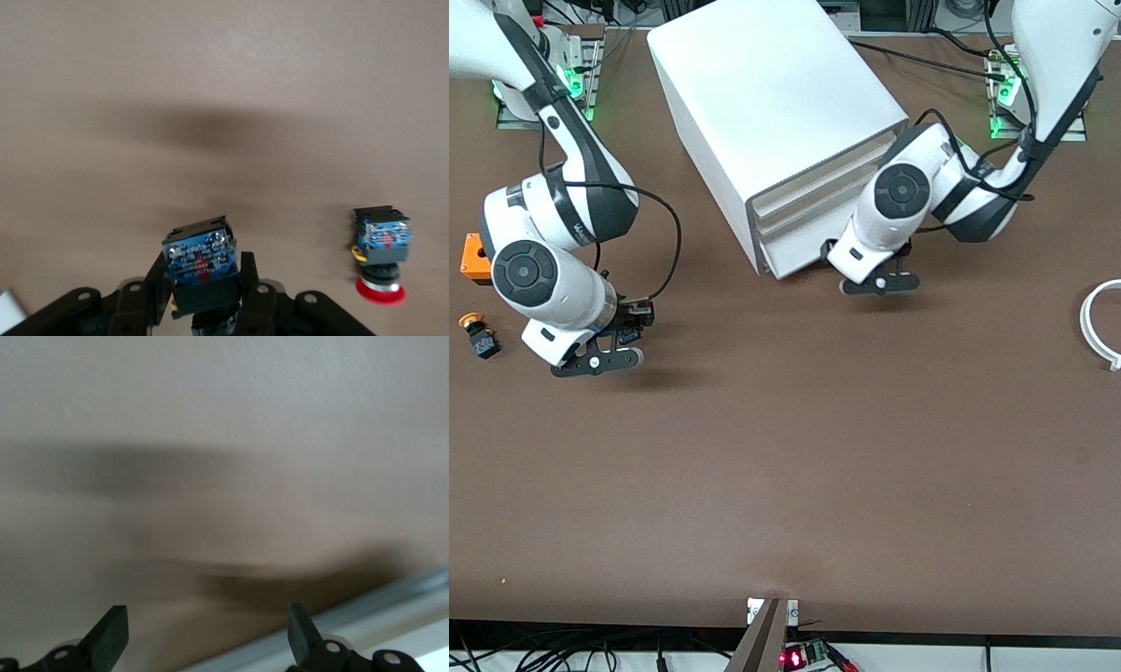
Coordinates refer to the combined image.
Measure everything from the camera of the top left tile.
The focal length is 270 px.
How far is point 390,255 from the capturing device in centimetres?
21.9

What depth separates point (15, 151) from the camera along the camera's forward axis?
0.787 feet

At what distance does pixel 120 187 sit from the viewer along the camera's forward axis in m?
0.244

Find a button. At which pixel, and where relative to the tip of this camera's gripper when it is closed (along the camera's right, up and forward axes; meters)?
(199, 264), offset (-0.002, 0.013, -0.030)

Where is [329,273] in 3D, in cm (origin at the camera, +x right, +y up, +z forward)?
(9.9, -10.0, 25.9)

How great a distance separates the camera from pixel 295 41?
0.664 feet

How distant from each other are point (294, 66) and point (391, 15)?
7.6 centimetres

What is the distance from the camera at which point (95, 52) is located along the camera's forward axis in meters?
0.212

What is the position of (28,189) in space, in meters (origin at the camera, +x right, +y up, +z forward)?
(-0.184, -0.019, 0.250)

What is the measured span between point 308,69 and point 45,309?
0.213m

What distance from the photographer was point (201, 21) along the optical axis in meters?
0.202

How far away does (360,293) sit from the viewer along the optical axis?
242mm

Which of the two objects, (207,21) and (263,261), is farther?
(263,261)

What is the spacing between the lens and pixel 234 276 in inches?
5.23

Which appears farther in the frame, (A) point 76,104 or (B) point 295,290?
(B) point 295,290

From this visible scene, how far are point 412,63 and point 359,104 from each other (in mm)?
46

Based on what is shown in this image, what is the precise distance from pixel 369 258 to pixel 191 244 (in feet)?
0.539

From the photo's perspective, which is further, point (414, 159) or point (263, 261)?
point (263, 261)
